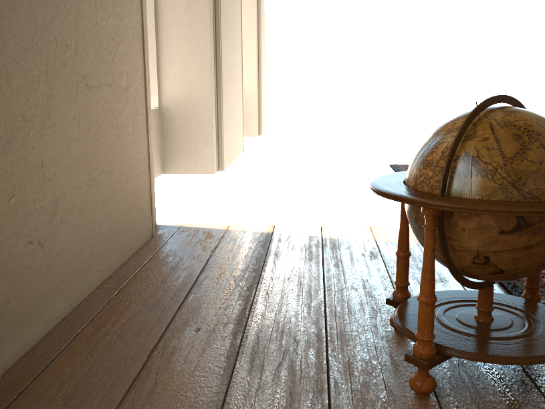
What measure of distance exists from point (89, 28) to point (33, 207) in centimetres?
156

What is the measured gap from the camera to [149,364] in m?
3.24

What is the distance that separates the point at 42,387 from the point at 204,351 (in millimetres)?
870

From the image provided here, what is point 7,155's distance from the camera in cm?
319

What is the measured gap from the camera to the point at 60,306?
387cm

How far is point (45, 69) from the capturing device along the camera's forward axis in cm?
364

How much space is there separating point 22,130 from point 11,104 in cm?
17

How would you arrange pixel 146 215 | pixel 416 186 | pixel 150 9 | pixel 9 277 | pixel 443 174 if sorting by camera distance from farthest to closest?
pixel 150 9 → pixel 146 215 → pixel 9 277 → pixel 416 186 → pixel 443 174

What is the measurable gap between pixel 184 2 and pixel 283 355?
308 inches

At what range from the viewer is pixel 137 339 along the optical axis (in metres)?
3.57

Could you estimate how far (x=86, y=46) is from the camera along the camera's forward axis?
4288 millimetres

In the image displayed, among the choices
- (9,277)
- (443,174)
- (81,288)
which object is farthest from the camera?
(81,288)

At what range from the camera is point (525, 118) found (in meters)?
2.81

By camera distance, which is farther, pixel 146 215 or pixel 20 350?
pixel 146 215

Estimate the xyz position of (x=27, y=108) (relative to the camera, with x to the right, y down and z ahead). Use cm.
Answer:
(-140, -55, 342)

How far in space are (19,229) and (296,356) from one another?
171cm

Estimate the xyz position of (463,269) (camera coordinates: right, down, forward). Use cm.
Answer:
(95, 32, 294)

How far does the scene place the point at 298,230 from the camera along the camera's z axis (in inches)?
246

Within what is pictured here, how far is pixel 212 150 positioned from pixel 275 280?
5883mm

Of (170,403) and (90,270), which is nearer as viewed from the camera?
(170,403)

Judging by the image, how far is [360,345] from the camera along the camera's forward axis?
3.48 metres

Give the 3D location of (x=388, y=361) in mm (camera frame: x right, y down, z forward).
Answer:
(640, 869, 3265)

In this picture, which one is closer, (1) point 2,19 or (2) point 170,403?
(2) point 170,403
